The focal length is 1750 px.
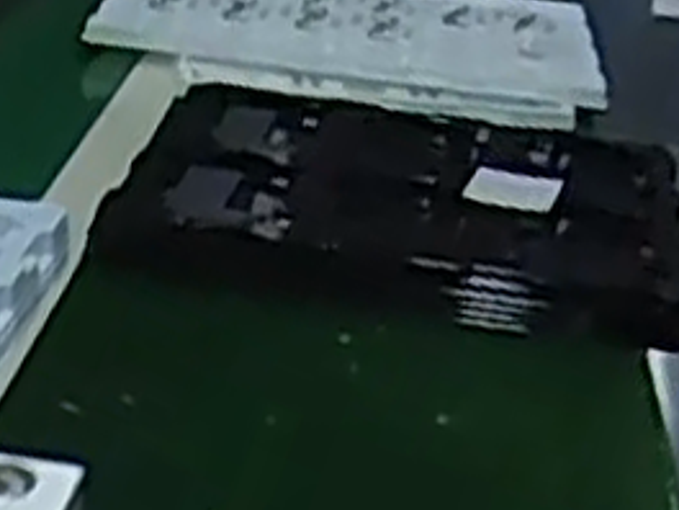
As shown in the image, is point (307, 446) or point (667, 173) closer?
point (307, 446)

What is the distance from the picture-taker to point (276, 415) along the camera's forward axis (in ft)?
2.530

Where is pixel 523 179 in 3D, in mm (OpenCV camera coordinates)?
(110, -45, 1051)

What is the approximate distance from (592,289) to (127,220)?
244 mm

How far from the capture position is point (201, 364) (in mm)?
796

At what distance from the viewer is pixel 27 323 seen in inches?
31.39

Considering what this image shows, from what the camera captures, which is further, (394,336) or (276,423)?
(394,336)

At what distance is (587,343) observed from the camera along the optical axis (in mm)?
884

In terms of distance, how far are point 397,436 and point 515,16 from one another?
746 millimetres

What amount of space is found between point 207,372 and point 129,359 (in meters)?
0.036

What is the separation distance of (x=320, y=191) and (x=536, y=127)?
30.0cm

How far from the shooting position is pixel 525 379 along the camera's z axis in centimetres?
86.7

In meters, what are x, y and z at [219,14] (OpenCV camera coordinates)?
(-0.094, -0.188, 1.375)

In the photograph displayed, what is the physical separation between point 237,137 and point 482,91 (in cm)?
27.5

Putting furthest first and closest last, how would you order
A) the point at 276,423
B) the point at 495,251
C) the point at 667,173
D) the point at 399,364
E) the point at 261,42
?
the point at 261,42 → the point at 667,173 → the point at 495,251 → the point at 399,364 → the point at 276,423

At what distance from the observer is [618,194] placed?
1.069 metres

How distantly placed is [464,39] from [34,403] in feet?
2.385

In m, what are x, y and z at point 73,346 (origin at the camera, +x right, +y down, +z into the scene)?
(-0.122, 0.042, 0.799)

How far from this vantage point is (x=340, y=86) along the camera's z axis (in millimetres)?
1245

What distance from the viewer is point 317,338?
0.851 meters

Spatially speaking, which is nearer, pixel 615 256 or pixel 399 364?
pixel 399 364

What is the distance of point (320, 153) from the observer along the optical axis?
1.055m

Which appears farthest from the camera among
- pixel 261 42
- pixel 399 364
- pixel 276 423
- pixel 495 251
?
pixel 261 42
